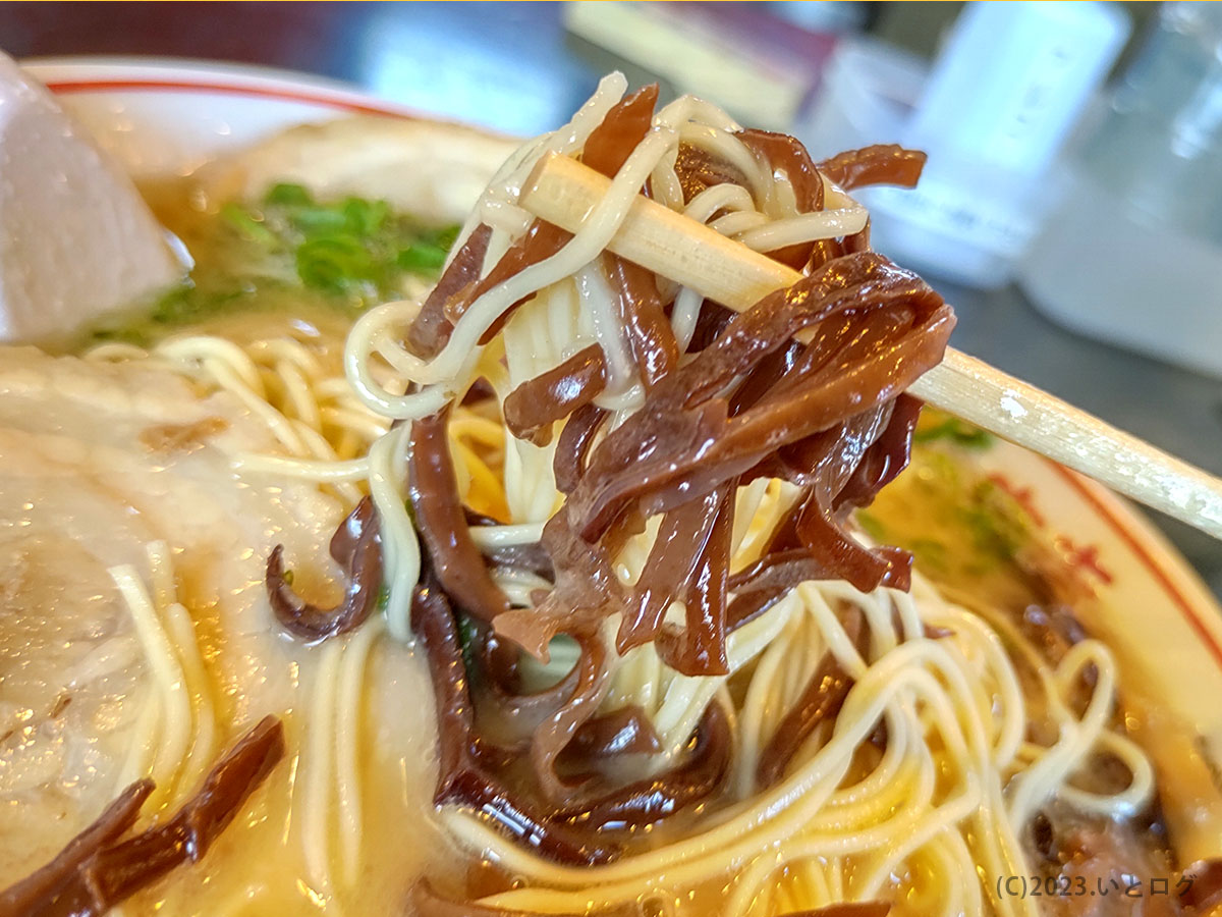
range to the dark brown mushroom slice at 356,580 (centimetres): 17.9
